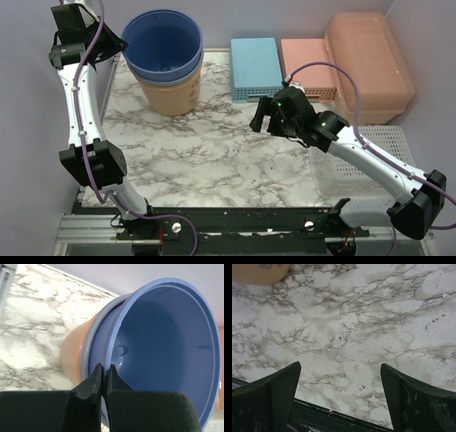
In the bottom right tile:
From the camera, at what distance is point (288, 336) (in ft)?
1.388

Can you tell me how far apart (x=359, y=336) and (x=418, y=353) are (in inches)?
5.29

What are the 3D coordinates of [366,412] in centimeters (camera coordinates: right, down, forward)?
(5.6, 16.4, 35.3)

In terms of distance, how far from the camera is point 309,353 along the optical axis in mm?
401

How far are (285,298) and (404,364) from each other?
0.378 metres

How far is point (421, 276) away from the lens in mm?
268

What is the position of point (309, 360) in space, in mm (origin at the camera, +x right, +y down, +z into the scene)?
(-106, 36, 404)

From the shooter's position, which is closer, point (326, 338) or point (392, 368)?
point (392, 368)

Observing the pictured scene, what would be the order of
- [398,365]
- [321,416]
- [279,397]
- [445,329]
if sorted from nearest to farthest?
[279,397] → [445,329] → [398,365] → [321,416]

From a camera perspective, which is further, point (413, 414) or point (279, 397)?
point (279, 397)

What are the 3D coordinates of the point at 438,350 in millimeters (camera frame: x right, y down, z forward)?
(188, 4, 273)

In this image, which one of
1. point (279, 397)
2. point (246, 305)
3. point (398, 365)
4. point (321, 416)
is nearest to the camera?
point (279, 397)

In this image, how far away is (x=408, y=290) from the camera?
0.280 m

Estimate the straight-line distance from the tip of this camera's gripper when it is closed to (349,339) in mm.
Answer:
201

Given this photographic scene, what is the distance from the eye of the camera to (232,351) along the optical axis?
552 millimetres

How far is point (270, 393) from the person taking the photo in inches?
3.62

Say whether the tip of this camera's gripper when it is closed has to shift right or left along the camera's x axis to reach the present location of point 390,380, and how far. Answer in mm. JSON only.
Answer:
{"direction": "right", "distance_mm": 44}

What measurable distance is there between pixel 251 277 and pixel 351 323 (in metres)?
0.263

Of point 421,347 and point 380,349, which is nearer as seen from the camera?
point 421,347

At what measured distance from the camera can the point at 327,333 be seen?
14.47 inches

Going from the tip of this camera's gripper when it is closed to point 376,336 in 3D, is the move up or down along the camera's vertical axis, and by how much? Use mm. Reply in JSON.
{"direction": "up", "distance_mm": 48}

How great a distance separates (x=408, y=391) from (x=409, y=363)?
9.41 inches

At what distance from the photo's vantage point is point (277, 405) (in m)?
0.101

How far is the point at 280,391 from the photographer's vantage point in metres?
0.106

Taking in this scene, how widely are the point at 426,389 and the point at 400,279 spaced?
0.275 metres

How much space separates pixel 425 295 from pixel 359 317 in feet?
0.470

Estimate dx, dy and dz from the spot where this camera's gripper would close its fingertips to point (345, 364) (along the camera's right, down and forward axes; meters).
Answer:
(0.007, 0.022, 0.210)
